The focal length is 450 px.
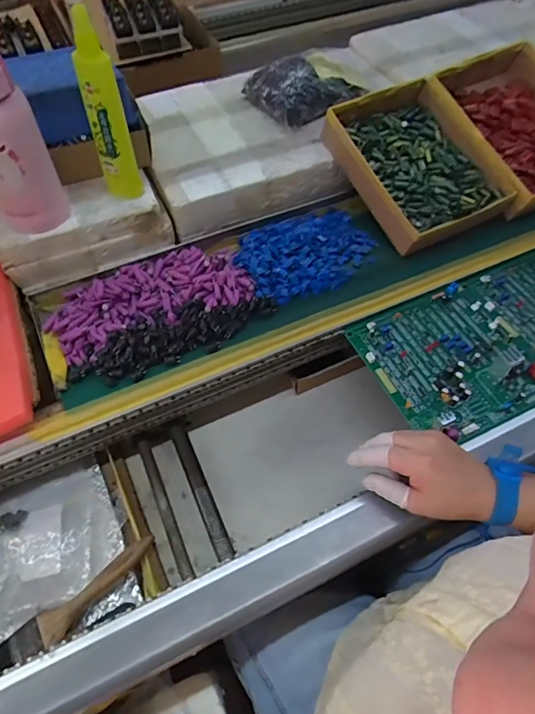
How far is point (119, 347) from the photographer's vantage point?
0.516 meters

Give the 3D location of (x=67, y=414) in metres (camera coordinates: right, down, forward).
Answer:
(-0.218, 0.063, 0.490)

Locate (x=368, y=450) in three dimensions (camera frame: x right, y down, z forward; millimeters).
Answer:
(96, 89, 429)

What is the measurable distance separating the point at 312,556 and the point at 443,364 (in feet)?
0.897

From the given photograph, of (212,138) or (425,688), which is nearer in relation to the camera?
(425,688)

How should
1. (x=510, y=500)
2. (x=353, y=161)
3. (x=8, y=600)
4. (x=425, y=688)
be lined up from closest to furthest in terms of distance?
(x=425, y=688), (x=510, y=500), (x=8, y=600), (x=353, y=161)

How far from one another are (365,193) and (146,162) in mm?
312

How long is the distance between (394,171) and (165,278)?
363 millimetres

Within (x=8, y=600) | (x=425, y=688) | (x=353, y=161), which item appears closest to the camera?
(x=425, y=688)

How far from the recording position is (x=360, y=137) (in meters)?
0.650

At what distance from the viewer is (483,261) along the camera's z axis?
629 millimetres

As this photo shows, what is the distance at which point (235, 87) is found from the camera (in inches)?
29.26

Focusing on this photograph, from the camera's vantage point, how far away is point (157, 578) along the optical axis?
1.586 ft

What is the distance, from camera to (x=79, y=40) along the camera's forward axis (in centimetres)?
45.6

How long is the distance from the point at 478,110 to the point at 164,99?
50.9 cm

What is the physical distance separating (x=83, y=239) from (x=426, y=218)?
0.461 metres

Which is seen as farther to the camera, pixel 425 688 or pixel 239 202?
pixel 239 202

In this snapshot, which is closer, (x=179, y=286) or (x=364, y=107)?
(x=179, y=286)

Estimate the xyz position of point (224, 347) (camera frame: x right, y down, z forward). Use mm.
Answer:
(-51, -11, 535)

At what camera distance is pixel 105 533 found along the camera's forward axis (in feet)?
1.671

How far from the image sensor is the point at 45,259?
587mm

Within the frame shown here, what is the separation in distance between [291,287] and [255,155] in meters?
0.212

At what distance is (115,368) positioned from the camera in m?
0.509
